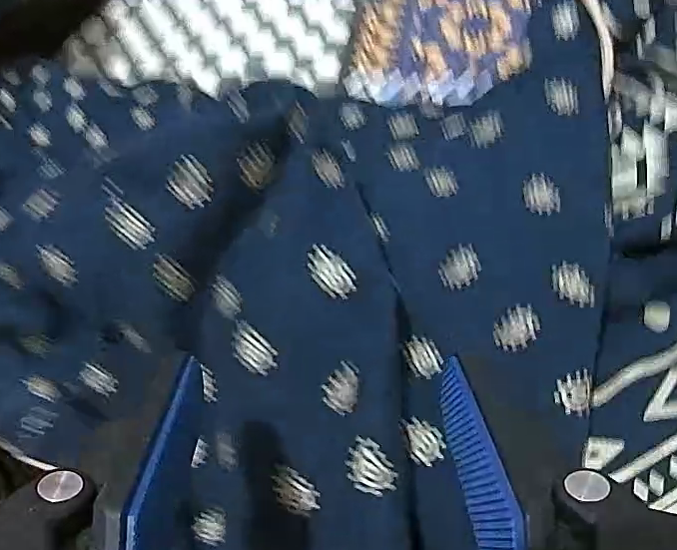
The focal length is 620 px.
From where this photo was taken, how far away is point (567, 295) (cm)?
It's roughly 14.7 cm from the lens.
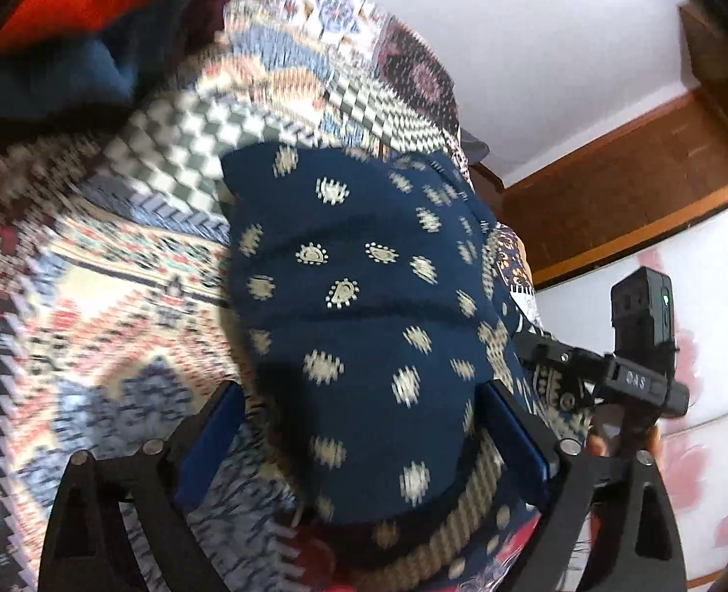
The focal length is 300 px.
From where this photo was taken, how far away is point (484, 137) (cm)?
It's roughly 160.0 cm from the lens.
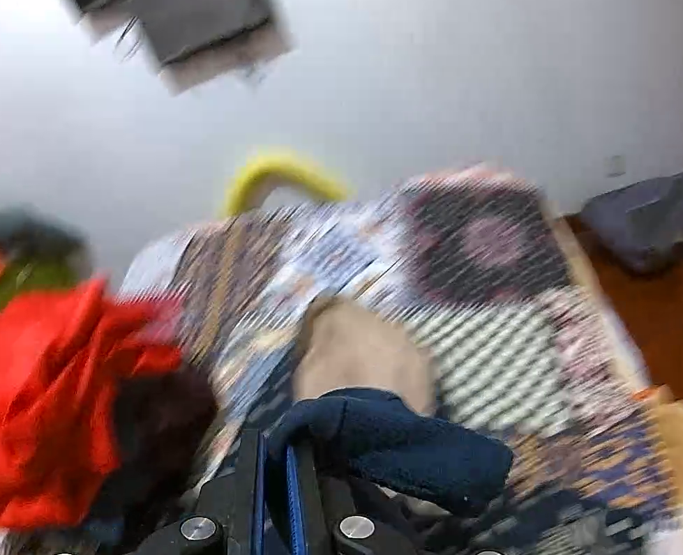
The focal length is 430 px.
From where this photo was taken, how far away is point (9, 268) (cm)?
It's roughly 126.2 cm from the lens.
